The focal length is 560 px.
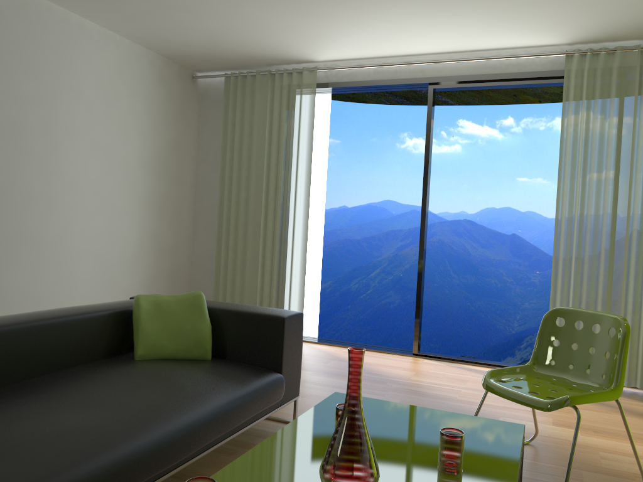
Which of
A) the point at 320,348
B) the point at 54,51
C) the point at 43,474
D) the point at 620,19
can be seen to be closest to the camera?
the point at 43,474

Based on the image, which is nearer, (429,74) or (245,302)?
(429,74)

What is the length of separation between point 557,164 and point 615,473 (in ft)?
27.9

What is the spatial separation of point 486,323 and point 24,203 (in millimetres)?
8742

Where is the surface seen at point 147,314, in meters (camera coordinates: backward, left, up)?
(-2.82, 0.88, -0.37)

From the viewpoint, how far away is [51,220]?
420 cm

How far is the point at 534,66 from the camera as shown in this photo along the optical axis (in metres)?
4.58

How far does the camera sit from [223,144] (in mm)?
5585

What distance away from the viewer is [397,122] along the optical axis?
36.4ft

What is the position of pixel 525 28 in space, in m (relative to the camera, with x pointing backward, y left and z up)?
(-4.08, -1.50, 1.56)

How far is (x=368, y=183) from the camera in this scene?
1114 centimetres

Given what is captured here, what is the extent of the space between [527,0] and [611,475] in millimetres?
2839

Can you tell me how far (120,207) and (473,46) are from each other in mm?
3265

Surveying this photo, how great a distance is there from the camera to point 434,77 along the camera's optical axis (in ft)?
16.0

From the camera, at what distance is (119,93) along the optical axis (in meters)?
4.77

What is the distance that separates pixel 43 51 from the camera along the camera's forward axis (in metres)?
4.05

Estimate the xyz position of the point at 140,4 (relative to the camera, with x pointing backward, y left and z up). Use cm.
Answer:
(-403, 131, 171)

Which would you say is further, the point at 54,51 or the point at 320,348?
the point at 320,348

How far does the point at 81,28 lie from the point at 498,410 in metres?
4.14

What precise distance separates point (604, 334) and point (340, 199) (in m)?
8.65

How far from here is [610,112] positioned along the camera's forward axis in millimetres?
4262

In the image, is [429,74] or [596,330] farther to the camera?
[429,74]

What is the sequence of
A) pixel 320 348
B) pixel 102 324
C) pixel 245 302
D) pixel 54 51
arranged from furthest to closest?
pixel 245 302
pixel 320 348
pixel 54 51
pixel 102 324
